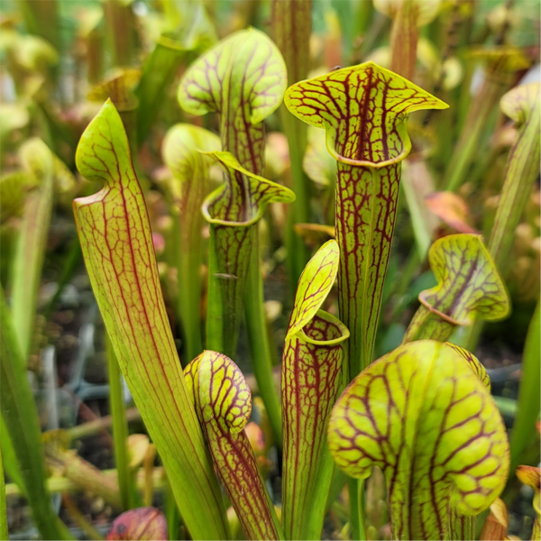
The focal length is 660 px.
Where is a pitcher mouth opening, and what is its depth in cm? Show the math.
Pixel: (369, 161)
Opposite edges: (328, 151), (410, 147)
Size in pixels = sqrt((410 - 328)^2 + (151 - 147)^2) = 82 px
Actual size ≈ 3.7 cm
Distance from the camera = focal length * actual size / size in pixels = 660 * 3.7 / 82 = 29.8 cm
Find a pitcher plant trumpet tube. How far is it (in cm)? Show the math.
Pixel: (142, 320)
Opposite edges: (88, 125), (204, 536)
Size in pixels = sqrt((204 - 88)^2 + (536 - 125)^2) = 427 px
Actual size ≈ 19.4 cm
Distance from the camera = focal length * actual size / size in pixels = 660 * 19.4 / 427 = 30.0 cm
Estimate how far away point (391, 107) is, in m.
0.289
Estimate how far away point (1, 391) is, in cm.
36.9
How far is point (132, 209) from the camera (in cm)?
29.3
